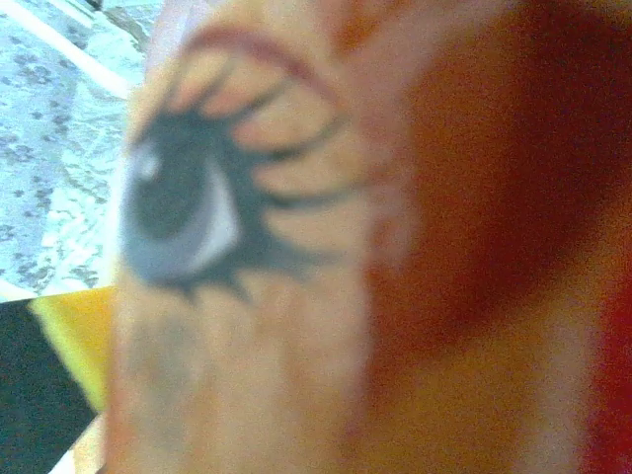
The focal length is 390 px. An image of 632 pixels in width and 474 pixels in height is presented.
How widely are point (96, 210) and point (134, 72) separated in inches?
7.34

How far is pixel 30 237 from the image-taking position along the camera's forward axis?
22.58 inches

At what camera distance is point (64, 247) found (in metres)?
0.51

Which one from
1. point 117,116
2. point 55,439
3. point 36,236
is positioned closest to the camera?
point 55,439

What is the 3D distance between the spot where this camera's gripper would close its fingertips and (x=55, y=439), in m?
0.07

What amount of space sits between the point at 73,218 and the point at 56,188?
0.06 metres

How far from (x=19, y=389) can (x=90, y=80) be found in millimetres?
559

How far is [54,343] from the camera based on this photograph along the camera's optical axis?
10.2 centimetres

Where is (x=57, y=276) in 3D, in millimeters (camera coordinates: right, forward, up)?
(-349, 514, -53)

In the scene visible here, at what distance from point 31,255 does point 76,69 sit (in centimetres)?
29.2

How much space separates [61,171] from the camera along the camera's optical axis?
53.5 centimetres

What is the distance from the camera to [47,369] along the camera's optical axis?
100 millimetres

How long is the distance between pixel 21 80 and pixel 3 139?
0.284ft

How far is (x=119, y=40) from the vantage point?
20.30 inches

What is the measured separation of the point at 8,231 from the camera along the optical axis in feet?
1.80

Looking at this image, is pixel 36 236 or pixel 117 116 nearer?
pixel 117 116

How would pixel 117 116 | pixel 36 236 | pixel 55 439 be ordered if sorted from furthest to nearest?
1. pixel 36 236
2. pixel 117 116
3. pixel 55 439

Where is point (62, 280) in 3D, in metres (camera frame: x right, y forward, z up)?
(-0.339, 0.508, -0.058)

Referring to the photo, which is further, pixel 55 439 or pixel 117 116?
pixel 117 116

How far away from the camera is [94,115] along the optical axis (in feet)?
1.70

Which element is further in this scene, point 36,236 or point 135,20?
point 36,236

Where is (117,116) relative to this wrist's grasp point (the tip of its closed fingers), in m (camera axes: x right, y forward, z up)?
(-0.264, 0.408, 0.195)

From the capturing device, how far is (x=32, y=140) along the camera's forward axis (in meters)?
0.55

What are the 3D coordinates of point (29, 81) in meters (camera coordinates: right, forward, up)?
(-0.407, 0.540, 0.221)

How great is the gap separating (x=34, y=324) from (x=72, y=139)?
533mm
